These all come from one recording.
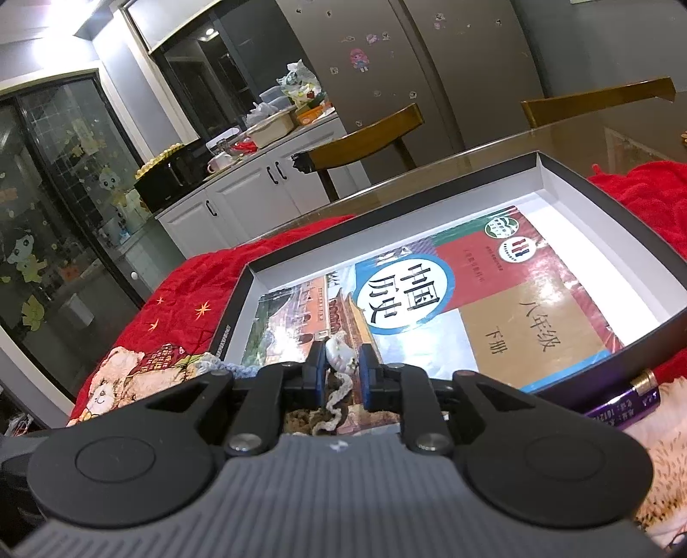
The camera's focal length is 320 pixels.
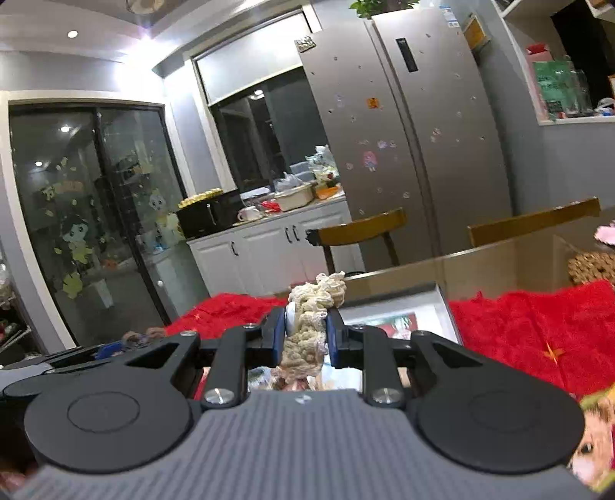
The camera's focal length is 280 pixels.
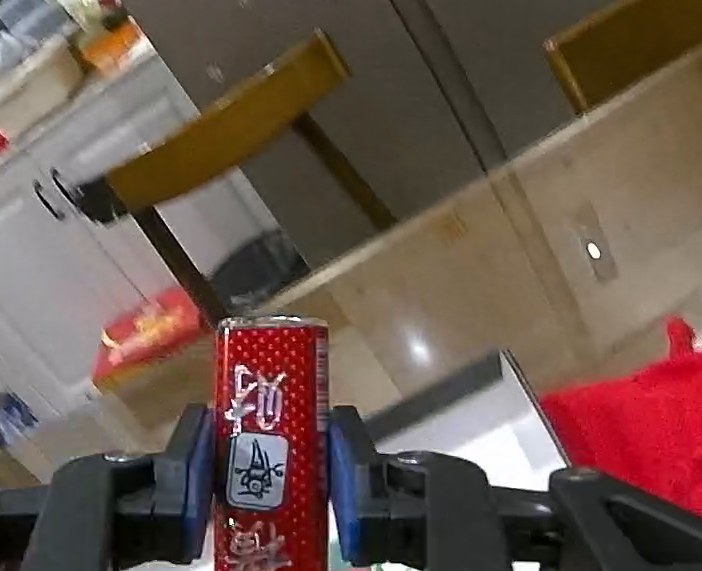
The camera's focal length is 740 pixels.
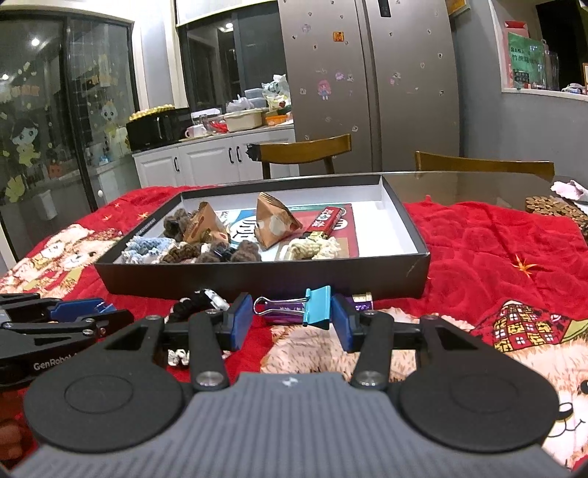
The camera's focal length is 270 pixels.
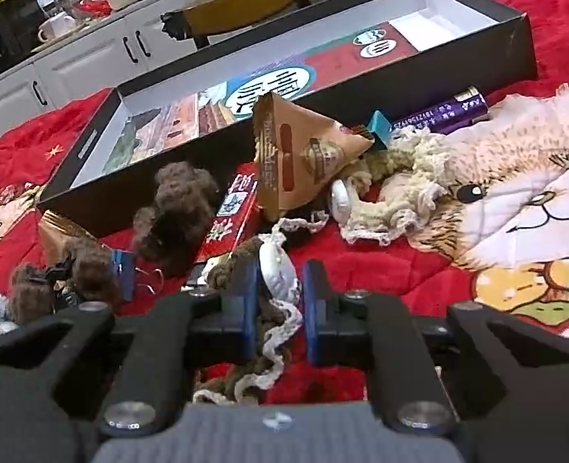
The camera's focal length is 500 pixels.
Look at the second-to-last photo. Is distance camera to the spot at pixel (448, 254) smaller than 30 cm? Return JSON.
{"estimate": true}

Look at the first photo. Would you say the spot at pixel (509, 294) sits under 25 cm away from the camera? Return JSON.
{"estimate": true}

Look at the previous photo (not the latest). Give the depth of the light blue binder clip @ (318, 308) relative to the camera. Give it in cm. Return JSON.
{"estimate_cm": 14.4}

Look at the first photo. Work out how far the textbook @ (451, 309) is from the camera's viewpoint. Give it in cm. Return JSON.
{"estimate_cm": 21.0}

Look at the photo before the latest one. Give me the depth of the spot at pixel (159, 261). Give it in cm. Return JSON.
{"estimate_cm": 27.0}

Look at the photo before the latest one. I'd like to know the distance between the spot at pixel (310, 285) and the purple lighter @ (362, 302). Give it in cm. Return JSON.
{"estimate_cm": 4.2}

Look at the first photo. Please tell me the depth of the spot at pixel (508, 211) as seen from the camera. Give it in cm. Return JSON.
{"estimate_cm": 25.6}

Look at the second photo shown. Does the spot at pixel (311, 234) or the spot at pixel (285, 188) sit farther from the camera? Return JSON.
{"estimate": "spot at pixel (285, 188)"}

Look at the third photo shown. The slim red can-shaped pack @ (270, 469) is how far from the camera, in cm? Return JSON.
{"estimate_cm": 12.9}

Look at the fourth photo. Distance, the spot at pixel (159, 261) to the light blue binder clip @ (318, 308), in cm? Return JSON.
{"estimate_cm": 20.1}

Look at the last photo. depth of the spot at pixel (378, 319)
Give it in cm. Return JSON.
{"estimate_cm": 9.1}

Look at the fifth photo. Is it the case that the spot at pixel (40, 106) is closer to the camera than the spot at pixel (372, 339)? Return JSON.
{"estimate": false}

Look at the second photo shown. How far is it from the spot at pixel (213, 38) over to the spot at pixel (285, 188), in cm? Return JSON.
{"estimate_cm": 164.5}

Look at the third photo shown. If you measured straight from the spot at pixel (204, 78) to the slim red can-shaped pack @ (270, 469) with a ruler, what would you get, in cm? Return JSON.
{"estimate_cm": 126.4}

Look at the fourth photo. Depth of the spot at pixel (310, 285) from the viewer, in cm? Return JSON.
{"estimate_cm": 20.6}

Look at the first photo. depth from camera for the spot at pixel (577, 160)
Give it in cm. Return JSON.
{"estimate_cm": 30.4}

